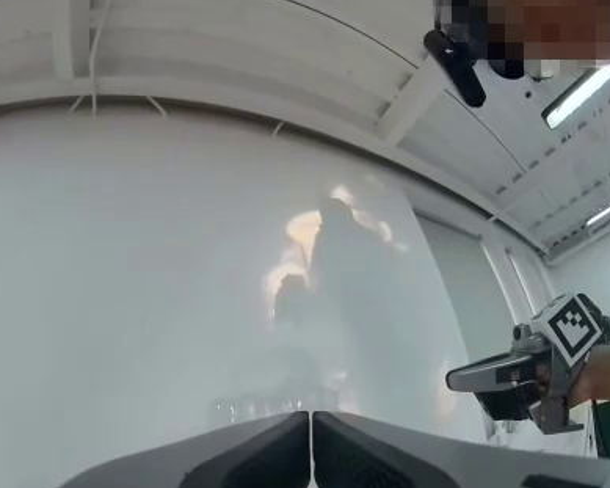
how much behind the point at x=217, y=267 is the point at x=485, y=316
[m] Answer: 0.72 m.
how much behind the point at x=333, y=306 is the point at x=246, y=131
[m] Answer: 0.43 m.
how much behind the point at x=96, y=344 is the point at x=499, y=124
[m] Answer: 1.02 m.
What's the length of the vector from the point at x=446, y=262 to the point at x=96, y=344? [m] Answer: 1.98 m.
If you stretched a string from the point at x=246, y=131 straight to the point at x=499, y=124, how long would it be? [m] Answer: 1.84 m.
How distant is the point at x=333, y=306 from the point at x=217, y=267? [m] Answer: 0.43 m.
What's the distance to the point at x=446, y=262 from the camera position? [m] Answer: 1.61 m.
